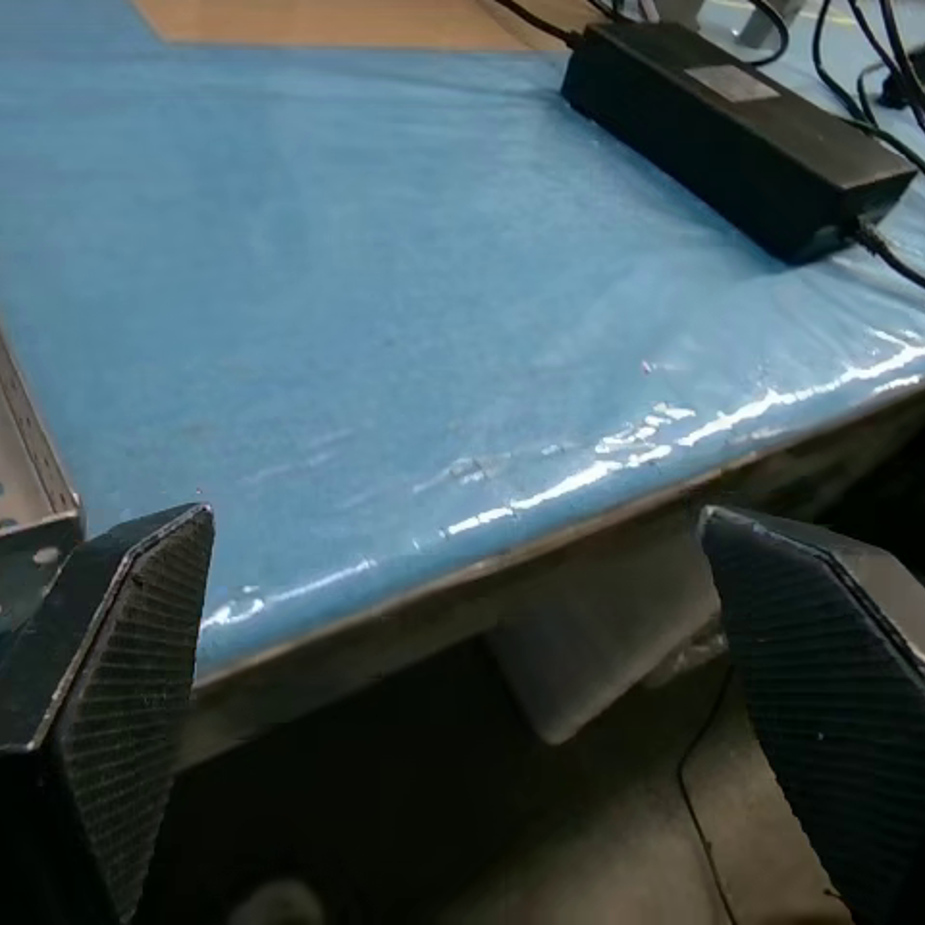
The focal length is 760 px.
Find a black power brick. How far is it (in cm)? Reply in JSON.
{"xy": [740, 143], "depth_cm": 40.2}
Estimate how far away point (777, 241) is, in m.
0.400
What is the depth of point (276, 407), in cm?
24.6
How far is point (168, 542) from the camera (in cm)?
8.7
